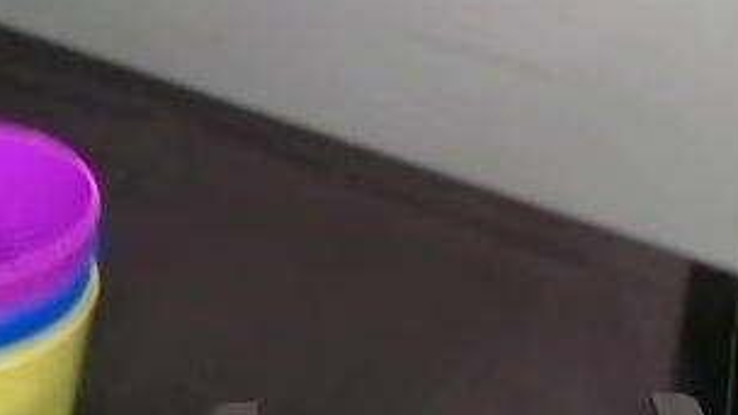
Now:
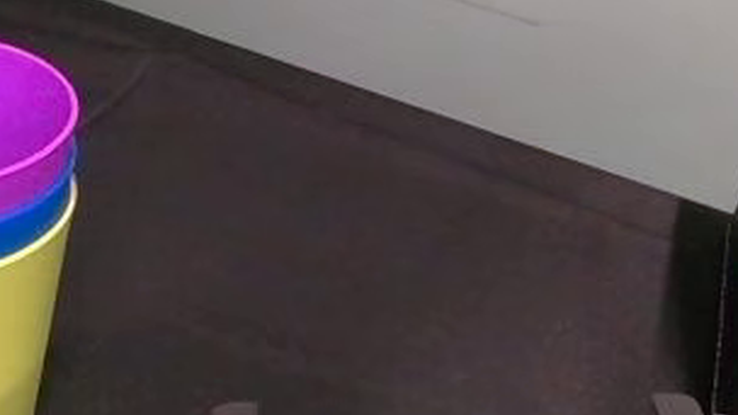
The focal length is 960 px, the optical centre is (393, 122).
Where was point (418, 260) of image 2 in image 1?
[431, 327]
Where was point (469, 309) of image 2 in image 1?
[480, 376]
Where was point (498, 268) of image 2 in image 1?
[510, 333]
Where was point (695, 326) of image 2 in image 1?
[705, 391]
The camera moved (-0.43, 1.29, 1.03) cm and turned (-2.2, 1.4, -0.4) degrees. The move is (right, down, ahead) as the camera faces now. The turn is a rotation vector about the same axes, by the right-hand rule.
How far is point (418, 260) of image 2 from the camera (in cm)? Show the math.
Same point in image 1: (431, 327)
Lens distortion: small
With the camera's turn undone = (431, 327) rotated by (2.2, -1.4, 0.4) degrees = (406, 289)
Disparity in y = 289 − 260 = 29 px
Pixels from centre = 289 − 122 = 167 px
Depth = (focal length × move down − pixels from centre × move ahead) ÷ disparity = (960 × 1.29 − 167 × 1.03) ÷ 29 = (1238.4 − 172.01) ÷ 29 = 1066.39 ÷ 29 = 36.8 cm
